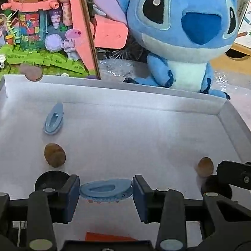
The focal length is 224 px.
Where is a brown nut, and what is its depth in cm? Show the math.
Position in the image: (54, 154)
Endpoints: (48, 143), (60, 166)
Size in pixels = sqrt((60 - 48)^2 + (166 - 143)^2) = 26 px
Physical size ≈ 2.2 cm
Depth = focal length * physical size / size in pixels = 224 * 2.2 / 26 = 19.0 cm
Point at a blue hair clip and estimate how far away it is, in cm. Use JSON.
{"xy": [105, 192], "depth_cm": 14.1}
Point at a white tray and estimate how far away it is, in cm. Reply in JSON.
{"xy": [240, 129], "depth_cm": 25.5}
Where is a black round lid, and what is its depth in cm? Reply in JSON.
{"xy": [50, 180], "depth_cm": 17.4}
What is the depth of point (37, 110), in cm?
23.2
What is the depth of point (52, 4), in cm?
19.9
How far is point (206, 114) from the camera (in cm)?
29.4
